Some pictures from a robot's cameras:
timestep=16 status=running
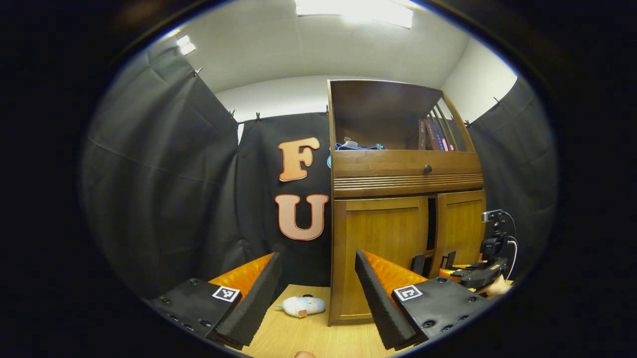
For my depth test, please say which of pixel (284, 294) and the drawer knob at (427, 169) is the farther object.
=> Pixel (284, 294).
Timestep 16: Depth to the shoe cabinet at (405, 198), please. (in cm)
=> 38.2 centimetres.
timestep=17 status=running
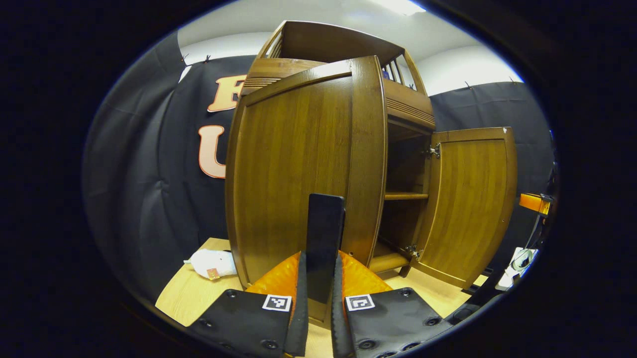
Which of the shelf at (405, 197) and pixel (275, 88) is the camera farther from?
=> The shelf at (405, 197).
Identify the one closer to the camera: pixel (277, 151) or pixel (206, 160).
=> Pixel (277, 151).
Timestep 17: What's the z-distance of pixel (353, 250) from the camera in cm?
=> 14.0 centimetres.
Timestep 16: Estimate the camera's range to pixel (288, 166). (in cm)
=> 100.1 centimetres.
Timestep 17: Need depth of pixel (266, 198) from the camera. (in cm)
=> 22.6 centimetres.
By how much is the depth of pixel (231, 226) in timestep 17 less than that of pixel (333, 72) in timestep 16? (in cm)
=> 162.8 centimetres.
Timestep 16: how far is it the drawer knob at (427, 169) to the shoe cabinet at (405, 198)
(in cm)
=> 11.7 centimetres.
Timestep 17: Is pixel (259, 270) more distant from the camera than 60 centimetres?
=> No.
